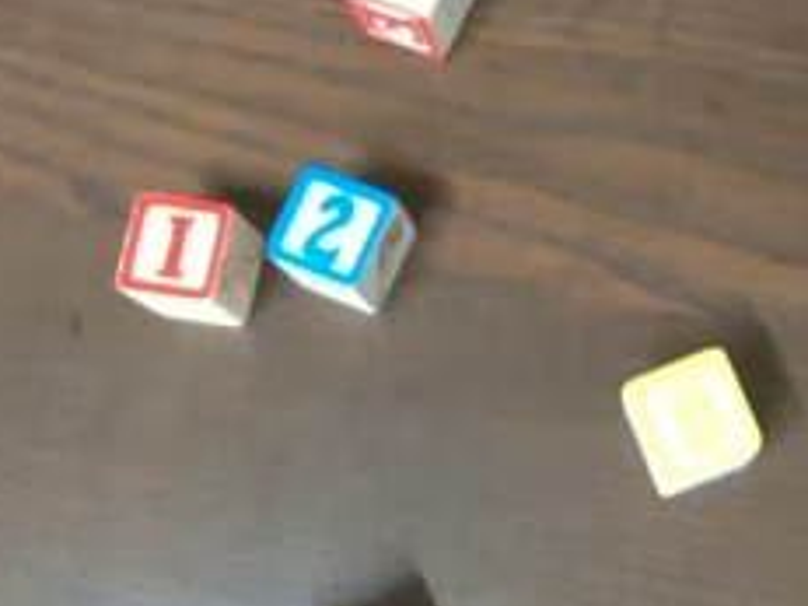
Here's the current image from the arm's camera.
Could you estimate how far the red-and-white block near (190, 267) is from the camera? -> 327 mm, roughly.
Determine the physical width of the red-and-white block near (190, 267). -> I'd estimate 40 mm.
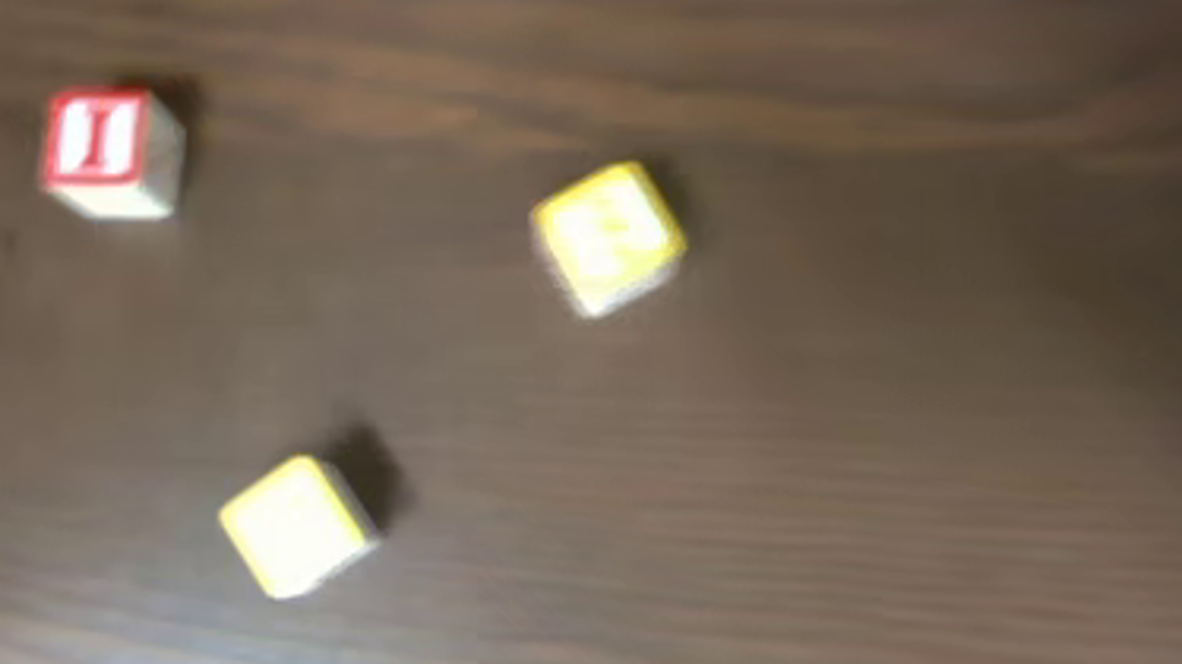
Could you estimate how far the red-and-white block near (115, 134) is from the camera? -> 306 mm, roughly.
